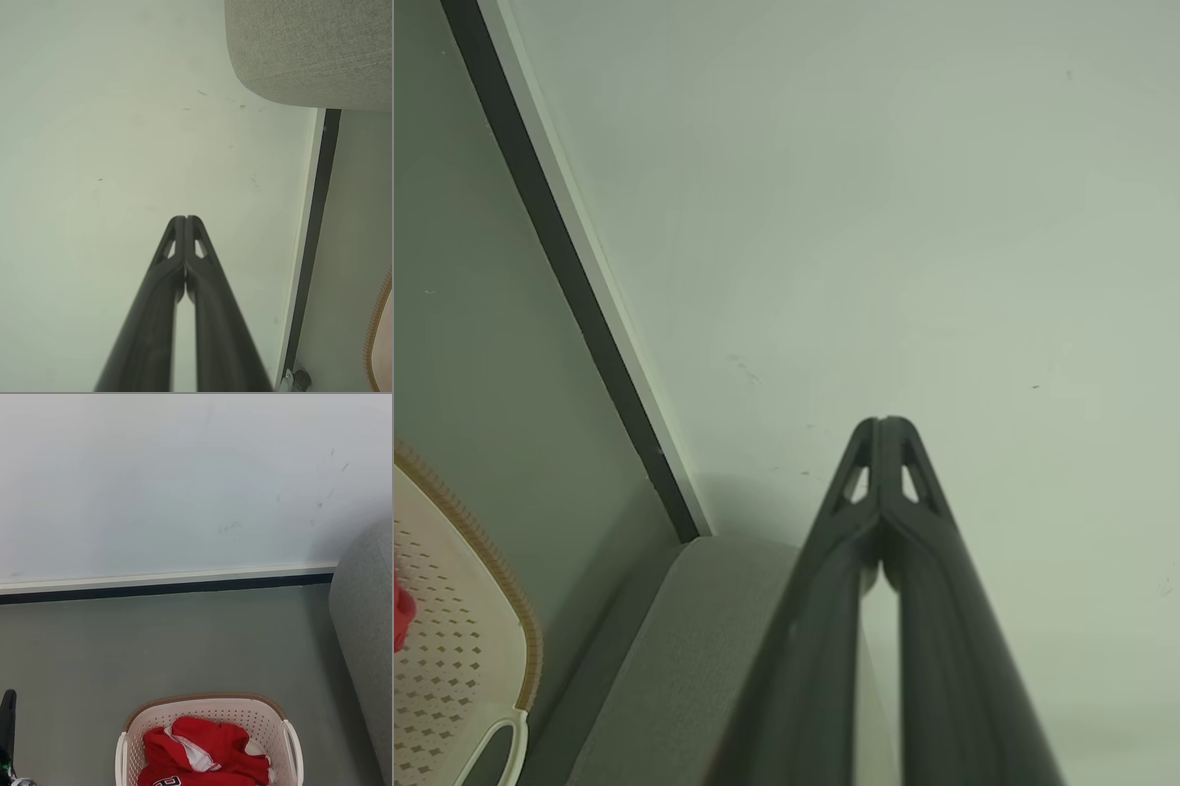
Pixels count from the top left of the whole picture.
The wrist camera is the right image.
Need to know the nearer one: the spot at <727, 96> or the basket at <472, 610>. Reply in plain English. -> The basket at <472, 610> is nearer the lens.
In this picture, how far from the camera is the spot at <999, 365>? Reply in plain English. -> About 56.2 cm from the camera.
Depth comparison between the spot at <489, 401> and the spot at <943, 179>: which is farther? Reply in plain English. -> The spot at <489, 401> is further.
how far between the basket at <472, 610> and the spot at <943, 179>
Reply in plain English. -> 55.7 cm or so.
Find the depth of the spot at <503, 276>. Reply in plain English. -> Maybe 63.2 cm.
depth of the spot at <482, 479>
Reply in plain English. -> Estimated at 60.3 cm.
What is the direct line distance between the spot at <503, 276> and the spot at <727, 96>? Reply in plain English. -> Straight line: 31.2 cm.
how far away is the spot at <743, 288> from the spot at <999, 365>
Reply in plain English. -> Approximately 30.6 cm.
